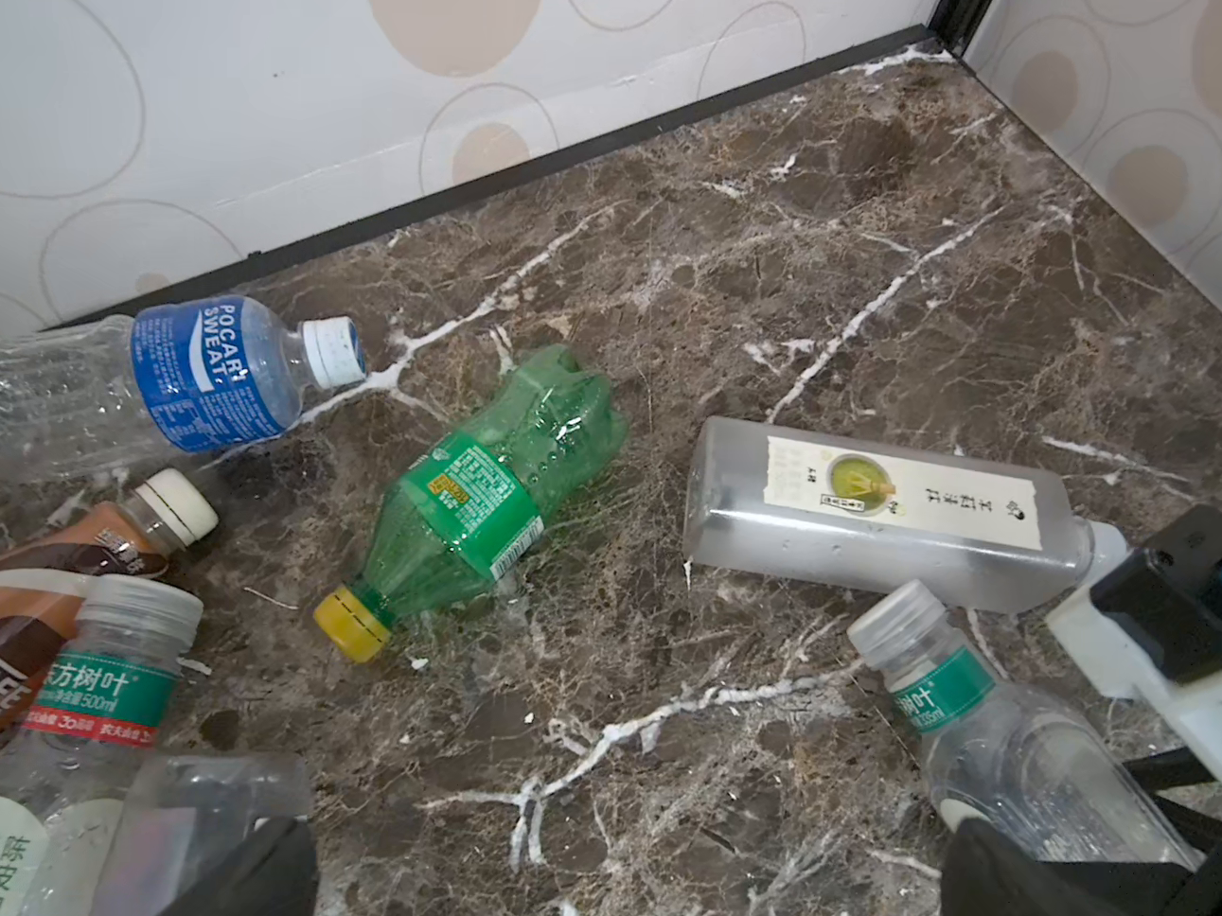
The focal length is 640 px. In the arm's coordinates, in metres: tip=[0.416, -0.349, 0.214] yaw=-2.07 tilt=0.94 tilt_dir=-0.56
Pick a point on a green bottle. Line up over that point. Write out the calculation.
Green bottle: pixel (467, 507)
Spot straight below the gripper: (583, 848)
Error right in the image ≈ -0.052 m
Error up in the image ≈ 0.119 m
Image right, in the arm's axes = (cos(yaw), sin(yaw)) = (cos(-2.07), sin(-2.07)) = (-0.479, -0.878)
Image up, in the arm's axes = (-sin(yaw), cos(yaw)) = (0.878, -0.479)
Move = error right × image right + error up × image up = -0.052 × (-0.479, -0.878) + 0.119 × (0.878, -0.479) = (0.129, -0.011) m
New position = tip + move = (0.416, -0.349) + (0.129, -0.011) = (0.545, -0.360) m
Length of the move = √(0.129² + (-0.011)²) = 0.129 m
Lined up already (within 0.02 m)? 0.129 ≥ 0.02, so no
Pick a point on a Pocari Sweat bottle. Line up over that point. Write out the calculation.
Pocari Sweat bottle: pixel (188, 378)
Spot straight below the gripper: (583, 848)
Error right in the image ≈ -0.179 m
Error up in the image ≈ 0.174 m
Image right, in the arm's axes = (cos(yaw), sin(yaw)) = (cos(-2.07), sin(-2.07)) = (-0.479, -0.878)
Image up, in the arm's axes = (-sin(yaw), cos(yaw)) = (0.878, -0.479)
Move = error right × image right + error up × image up = -0.179 × (-0.479, -0.878) + 0.174 × (0.878, -0.479) = (0.239, 0.074) m
New position = tip + move = (0.416, -0.349) + (0.239, 0.074) = (0.655, -0.275) m
Length of the move = √(0.239² + 0.074²) = 0.250 m
Lined up already (within 0.02 m)? 0.250 ≥ 0.02, so no
